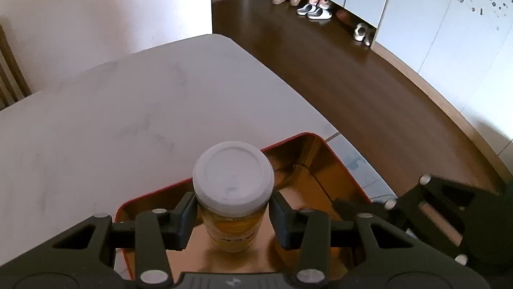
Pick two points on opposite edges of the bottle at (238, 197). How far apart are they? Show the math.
Real size ≈ 4.2 cm
Edges: (193, 181), (266, 207)
Size in the image = sqrt((266 - 193)^2 + (207 - 181)^2) = 77 px
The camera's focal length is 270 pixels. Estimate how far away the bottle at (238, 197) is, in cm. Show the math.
Distance from the camera = focal length * real size / size in the image = 270 * 4.2 / 77 = 14.7 cm
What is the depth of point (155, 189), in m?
0.26
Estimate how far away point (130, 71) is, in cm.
37.7
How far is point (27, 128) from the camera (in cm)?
30.6
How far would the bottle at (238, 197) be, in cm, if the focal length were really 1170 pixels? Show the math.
Distance from the camera = focal length * real size / size in the image = 1170 * 4.2 / 77 = 63.8 cm
